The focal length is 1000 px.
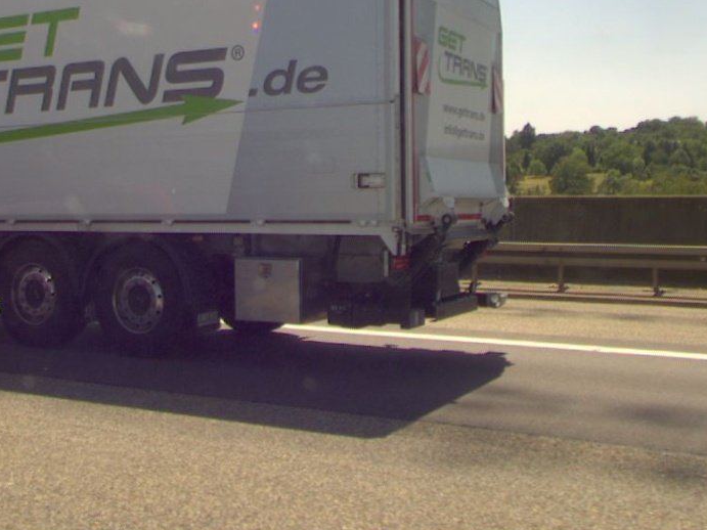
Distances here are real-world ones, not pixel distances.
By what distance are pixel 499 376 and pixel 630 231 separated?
7938 millimetres

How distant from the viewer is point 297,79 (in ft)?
27.4

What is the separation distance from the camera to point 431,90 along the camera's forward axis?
333 inches

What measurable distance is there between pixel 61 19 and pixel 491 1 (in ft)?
14.0

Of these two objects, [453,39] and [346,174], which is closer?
[346,174]

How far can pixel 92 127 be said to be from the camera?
9264mm

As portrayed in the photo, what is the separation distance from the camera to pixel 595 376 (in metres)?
8.92

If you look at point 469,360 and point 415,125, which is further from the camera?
point 469,360

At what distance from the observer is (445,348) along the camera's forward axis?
409 inches

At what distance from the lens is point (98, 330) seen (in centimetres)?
1118

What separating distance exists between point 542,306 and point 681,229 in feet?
9.10

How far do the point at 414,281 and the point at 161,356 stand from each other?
2455mm

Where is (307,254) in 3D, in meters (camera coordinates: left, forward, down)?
(0.43, 9.11, -0.10)

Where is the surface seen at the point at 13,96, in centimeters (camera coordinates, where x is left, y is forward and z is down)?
(344, 976, -163)

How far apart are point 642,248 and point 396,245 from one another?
764cm

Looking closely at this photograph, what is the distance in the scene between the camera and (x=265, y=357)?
9440mm

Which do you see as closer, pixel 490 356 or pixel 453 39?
pixel 453 39

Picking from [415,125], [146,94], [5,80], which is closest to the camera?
[415,125]

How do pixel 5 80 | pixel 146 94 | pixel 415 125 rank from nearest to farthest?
pixel 415 125
pixel 146 94
pixel 5 80

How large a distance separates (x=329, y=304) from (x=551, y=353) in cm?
267

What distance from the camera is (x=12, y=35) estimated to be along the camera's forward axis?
9.63 meters

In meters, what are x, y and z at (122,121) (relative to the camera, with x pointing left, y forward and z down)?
(2.15, 9.11, -1.28)

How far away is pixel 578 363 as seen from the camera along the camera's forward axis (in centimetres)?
958
